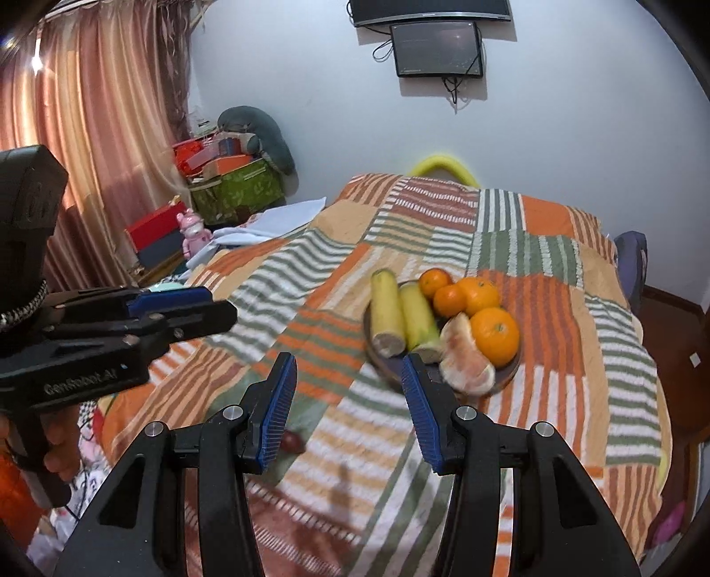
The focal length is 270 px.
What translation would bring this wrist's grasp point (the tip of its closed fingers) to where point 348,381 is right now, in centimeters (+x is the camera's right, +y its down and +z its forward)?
(0.0, 5.4, 14.5)

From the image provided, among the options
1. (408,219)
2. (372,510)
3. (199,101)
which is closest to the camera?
(372,510)

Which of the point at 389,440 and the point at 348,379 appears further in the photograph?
the point at 348,379

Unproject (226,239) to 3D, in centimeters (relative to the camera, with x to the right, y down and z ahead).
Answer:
(-34.1, -15.3, 71.3)

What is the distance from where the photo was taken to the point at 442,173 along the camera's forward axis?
1.205m

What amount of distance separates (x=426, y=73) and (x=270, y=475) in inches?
53.85

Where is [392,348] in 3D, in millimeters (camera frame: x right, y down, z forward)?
(46, 55, 271)

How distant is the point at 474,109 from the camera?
36.99 inches

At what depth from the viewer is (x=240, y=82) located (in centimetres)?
129.3

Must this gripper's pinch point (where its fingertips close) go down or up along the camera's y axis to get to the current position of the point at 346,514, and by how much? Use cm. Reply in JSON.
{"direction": "down", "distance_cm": 13.9}

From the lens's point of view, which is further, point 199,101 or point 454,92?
point 199,101

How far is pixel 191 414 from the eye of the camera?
0.822 feet

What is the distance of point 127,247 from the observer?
1251mm

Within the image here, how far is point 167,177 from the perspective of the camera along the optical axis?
1334 mm

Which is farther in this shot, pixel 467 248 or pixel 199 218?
pixel 199 218

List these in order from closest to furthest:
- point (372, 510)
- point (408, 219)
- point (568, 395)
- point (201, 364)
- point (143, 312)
point (143, 312)
point (372, 510)
point (568, 395)
point (201, 364)
point (408, 219)

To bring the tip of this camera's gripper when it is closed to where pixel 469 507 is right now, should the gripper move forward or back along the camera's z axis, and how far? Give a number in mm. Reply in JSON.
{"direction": "back", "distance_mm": 87}

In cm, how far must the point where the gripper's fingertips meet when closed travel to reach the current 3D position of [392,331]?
13.9

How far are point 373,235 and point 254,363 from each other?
1.052 feet

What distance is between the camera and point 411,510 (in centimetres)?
16.5

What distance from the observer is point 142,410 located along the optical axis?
256 mm

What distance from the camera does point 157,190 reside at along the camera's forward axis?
1.360m

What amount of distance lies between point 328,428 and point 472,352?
15.3 centimetres

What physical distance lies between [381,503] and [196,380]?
0.250 metres

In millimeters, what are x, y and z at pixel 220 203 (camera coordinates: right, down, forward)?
(-723, -516, 1397)

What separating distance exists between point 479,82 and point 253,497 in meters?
1.458

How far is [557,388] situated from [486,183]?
47.64 inches
